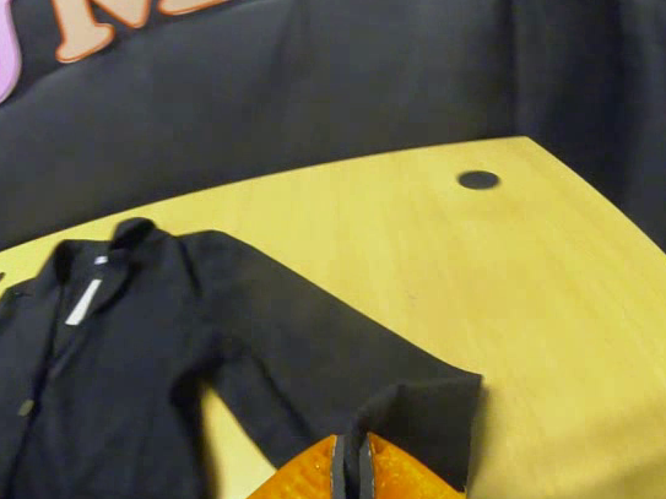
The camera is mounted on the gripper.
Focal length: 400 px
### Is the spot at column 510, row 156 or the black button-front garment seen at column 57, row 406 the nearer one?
The black button-front garment seen at column 57, row 406

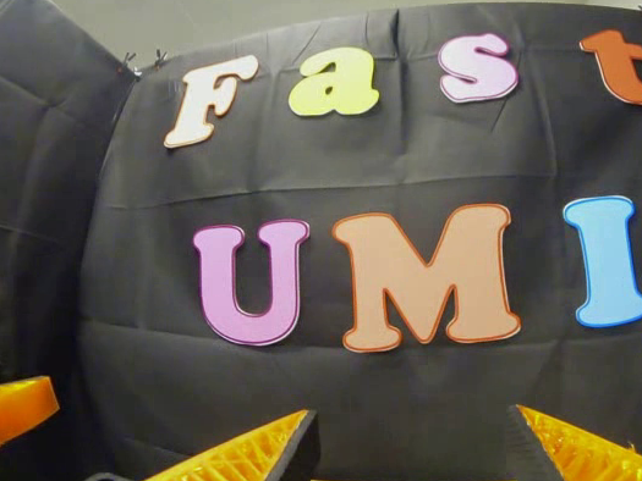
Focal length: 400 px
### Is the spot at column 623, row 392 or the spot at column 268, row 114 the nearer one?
The spot at column 623, row 392

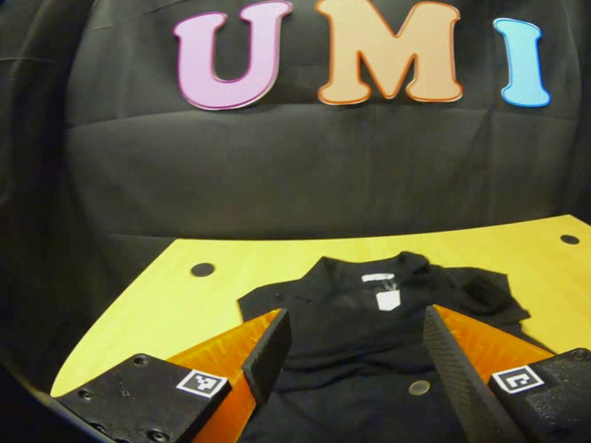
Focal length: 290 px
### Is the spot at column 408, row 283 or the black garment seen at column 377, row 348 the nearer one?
The black garment seen at column 377, row 348

